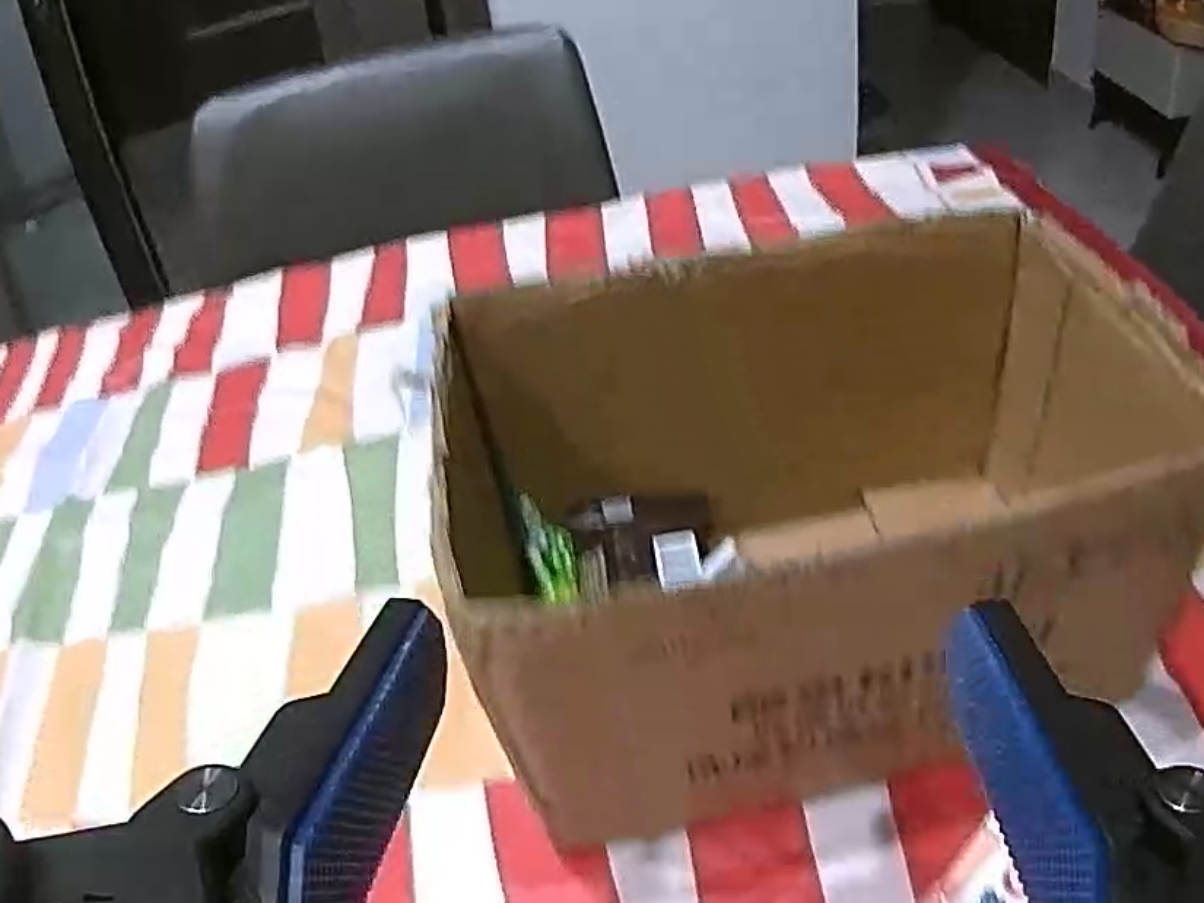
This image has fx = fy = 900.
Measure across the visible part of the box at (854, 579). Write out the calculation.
Physical size ~ 19.3 cm
Edges: (797, 244), (888, 773)
Apparent size = sqrt((888 - 797)**2 + (773 - 244)**2) = 537 px
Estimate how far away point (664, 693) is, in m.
0.227
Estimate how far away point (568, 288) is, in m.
0.313
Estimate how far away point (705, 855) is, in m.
0.290
